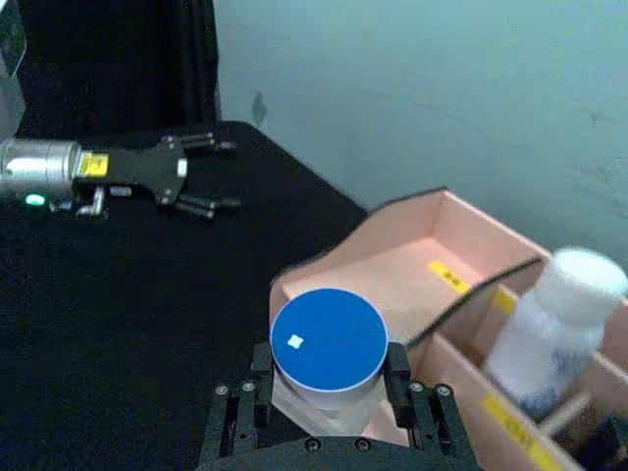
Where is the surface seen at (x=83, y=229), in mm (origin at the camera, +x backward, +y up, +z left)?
(-510, 8, 304)

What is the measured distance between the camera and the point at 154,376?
34.2cm

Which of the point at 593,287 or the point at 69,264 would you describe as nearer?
the point at 593,287

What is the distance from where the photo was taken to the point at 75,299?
40.7 cm

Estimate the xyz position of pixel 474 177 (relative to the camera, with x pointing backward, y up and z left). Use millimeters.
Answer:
(-430, 65, -181)

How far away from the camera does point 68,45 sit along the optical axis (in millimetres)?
793

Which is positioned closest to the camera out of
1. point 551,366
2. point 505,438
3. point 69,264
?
point 551,366

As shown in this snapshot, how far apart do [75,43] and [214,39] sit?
0.972 ft

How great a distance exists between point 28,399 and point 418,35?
0.524m

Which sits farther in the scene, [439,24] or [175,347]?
[439,24]

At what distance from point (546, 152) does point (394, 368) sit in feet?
1.021

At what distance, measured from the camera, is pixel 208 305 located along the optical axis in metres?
0.416

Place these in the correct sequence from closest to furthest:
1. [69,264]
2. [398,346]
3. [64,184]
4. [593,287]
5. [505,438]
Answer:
[398,346], [593,287], [505,438], [64,184], [69,264]

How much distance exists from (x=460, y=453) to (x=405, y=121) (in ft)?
1.453

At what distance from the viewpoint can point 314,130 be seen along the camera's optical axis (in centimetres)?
67.7

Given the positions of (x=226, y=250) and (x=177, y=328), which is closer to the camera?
(x=177, y=328)

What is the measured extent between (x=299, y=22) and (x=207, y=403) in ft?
1.897

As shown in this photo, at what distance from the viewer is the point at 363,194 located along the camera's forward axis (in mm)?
610

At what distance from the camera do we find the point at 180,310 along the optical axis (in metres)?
0.407

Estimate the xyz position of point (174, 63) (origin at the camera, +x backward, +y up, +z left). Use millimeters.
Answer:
(-924, 415, 332)

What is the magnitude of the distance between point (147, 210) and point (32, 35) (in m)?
0.514

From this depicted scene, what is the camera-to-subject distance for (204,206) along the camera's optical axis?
0.360 m

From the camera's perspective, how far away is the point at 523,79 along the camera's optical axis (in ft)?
1.170
